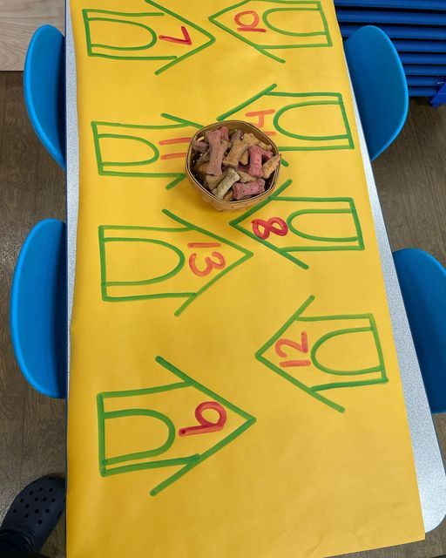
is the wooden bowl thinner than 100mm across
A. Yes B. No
B
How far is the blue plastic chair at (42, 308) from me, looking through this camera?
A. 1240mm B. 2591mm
A
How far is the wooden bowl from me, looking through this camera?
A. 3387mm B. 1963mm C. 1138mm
C
